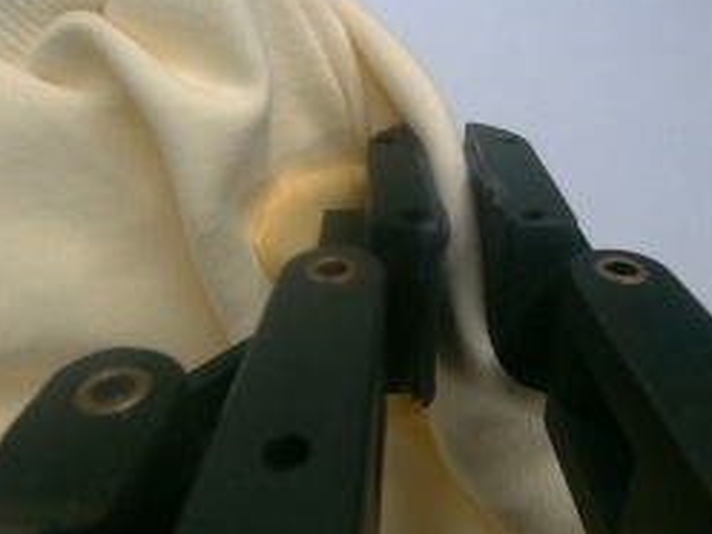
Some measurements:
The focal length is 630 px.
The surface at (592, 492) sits 7.5 centimeters from the camera.
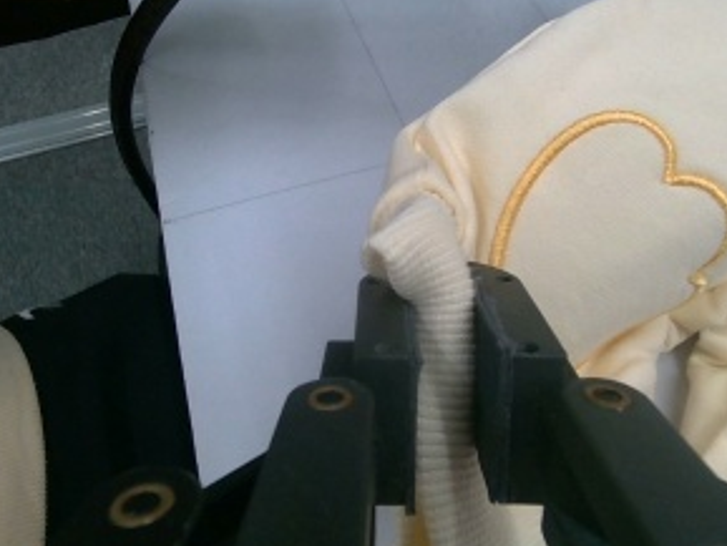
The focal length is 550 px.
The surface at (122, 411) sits 25.1 centimeters from the camera.
